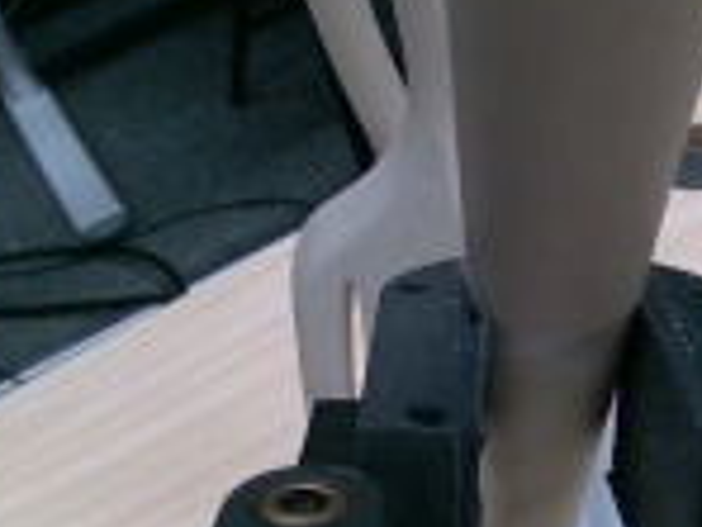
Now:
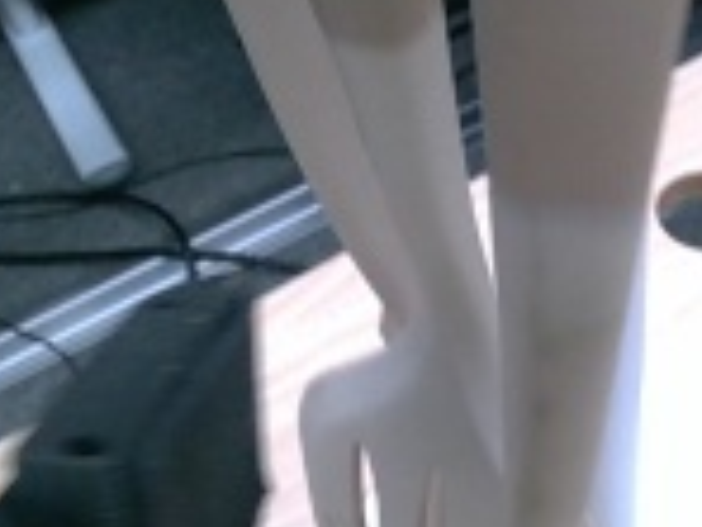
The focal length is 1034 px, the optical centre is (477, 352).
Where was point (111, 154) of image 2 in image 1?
[107, 209]
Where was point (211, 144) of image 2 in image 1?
[205, 197]
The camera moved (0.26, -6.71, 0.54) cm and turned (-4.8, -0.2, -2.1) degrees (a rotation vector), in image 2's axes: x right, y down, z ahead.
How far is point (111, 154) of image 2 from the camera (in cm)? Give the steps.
Match in image 1: (107, 209)
Lens distortion: small
With the camera's turn undone = (107, 209) rotated by (4.8, 0.2, 2.1) degrees = (112, 106)
Shift in y = 106 - 154 = -48 px
Pixels from centre = 106 - 352 = -246 px
Depth = (focal length × move down - pixels from centre × move ahead) / shift = (1034 × (-6.71) - (-246) × 0.54) / (-48) = (-6938.14 - (-132.84)) / (-48) = -6805.3 / (-48) = 141.8 cm
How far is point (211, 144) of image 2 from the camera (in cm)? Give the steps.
Match in image 1: (205, 197)
Lens distortion: small
With the camera's turn undone = (205, 197) rotated by (4.8, 0.2, 2.1) degrees = (212, 97)
Shift in y = 97 - 144 = -47 px
Pixels from centre = 97 - 352 = -255 px
Depth = (focal length × move down - pixels from centre × move ahead) / shift = (1034 × (-6.71) - (-255) × 0.54) / (-47) = (-6938.14 - (-137.7)) / (-47) = -6800.44 / (-47) = 144.7 cm
